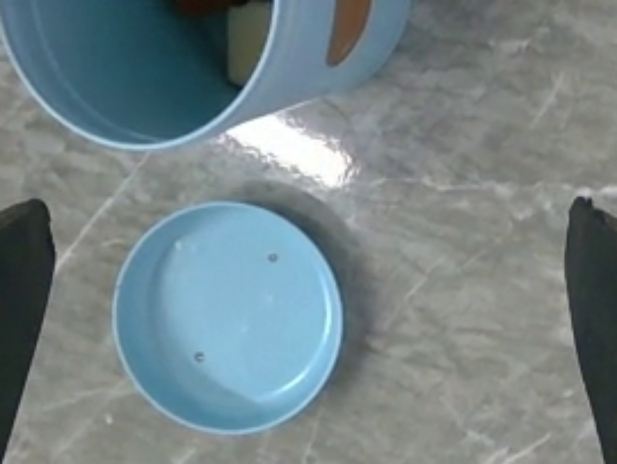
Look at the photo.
Input: Jaw opening for the blue lid at (229, 309) in centimeters? No need to be exact.
Output: About 11 centimetres.
